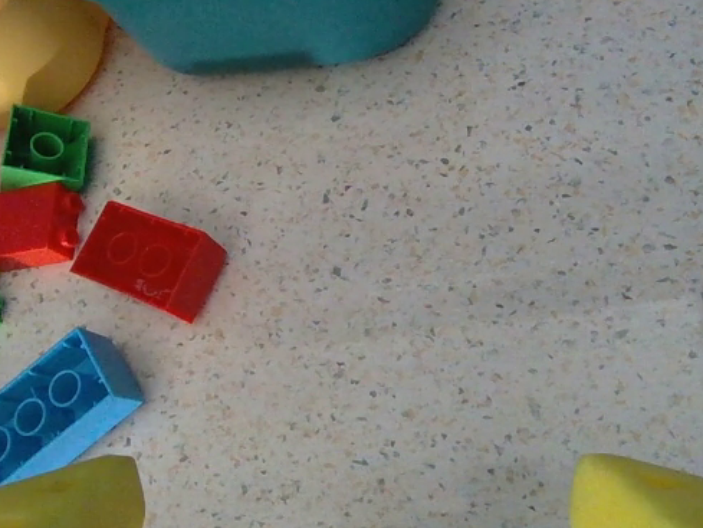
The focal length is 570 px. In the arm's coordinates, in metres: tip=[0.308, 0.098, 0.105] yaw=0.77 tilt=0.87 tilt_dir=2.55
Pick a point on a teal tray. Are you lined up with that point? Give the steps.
Teal tray: at (345, 2)
Spot straight below the gripper: (424, 491)
Error right in the picture ≈ -0.013 m
Error up in the picture ≈ 0.159 m
Picture right, in the arm's axes = (cos(yaw), sin(yaw)) = (cos(0.77), sin(0.77)) = (0.718, 0.696)
Picture up, in the arm's axes = (-sin(yaw), cos(yaw)) = (-0.696, 0.718)
Move = error right · picture right + error up · picture up = -0.013 · (0.718, 0.696) + 0.159 · (-0.696, 0.718) = (-0.120, 0.105) m
Target = tip + move = (0.308, 0.098) + (-0.120, 0.105) = (0.188, 0.203) m
Length of the move = √((-0.120)² + 0.105²) = 0.159 m
Lined up (within 0.02 m)? 0.159 ≥ 0.02, so no
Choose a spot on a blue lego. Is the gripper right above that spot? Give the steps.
Blue lego: at (79, 390)
Spot straight below the gripper: (424, 491)
Error right in the picture ≈ -0.116 m
Error up in the picture ≈ 0.033 m
Picture right, in the arm's axes = (cos(yaw), sin(yaw)) = (cos(0.77), sin(0.77)) = (0.718, 0.696)
Picture up, in the arm's axes = (-sin(yaw), cos(yaw)) = (-0.696, 0.718)
Move = error right · picture right + error up · picture up = -0.116 · (0.718, 0.696) + 0.033 · (-0.696, 0.718) = (-0.106, -0.057) m
Target = tip + move = (0.308, 0.098) + (-0.106, -0.057) = (0.202, 0.041) m
Length of the move = √((-0.106)² + (-0.057)²) = 0.120 m
Lined up (within 0.02 m)? 0.120 ≥ 0.02, so no
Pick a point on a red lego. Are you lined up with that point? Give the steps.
Red lego: at (150, 258)
Spot straight below the gripper: (424, 491)
Error right in the picture ≈ -0.093 m
Error up in the picture ≈ 0.081 m
Picture right, in the arm's axes = (cos(yaw), sin(yaw)) = (cos(0.77), sin(0.77)) = (0.718, 0.696)
Picture up, in the arm's axes = (-sin(yaw), cos(yaw)) = (-0.696, 0.718)
Move = error right · picture right + error up · picture up = -0.093 · (0.718, 0.696) + 0.081 · (-0.696, 0.718) = (-0.123, -0.007) m
Target = tip + move = (0.308, 0.098) + (-0.123, -0.007) = (0.185, 0.091) m
Length of the move = √((-0.123)² + (-0.007)²) = 0.123 m
Lined up (within 0.02 m)? 0.123 ≥ 0.02, so no
